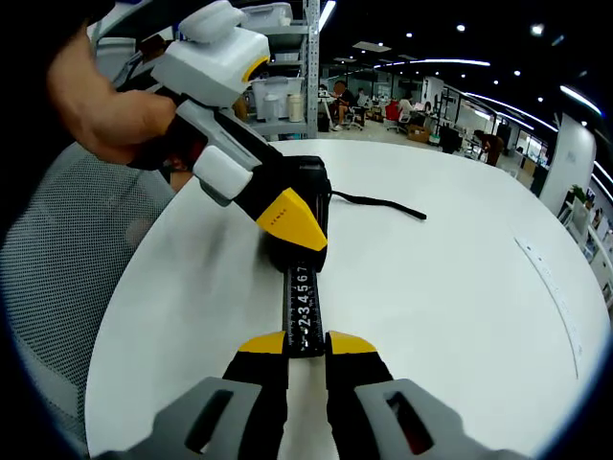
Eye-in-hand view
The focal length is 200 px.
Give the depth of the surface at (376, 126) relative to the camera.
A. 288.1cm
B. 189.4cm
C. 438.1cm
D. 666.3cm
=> C.
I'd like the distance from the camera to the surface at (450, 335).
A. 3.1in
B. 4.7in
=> B.
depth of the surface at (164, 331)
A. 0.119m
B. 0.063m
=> A.
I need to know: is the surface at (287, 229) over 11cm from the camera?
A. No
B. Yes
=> B.
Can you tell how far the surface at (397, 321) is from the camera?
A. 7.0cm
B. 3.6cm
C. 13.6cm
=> C.
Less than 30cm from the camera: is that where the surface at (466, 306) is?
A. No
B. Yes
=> B.
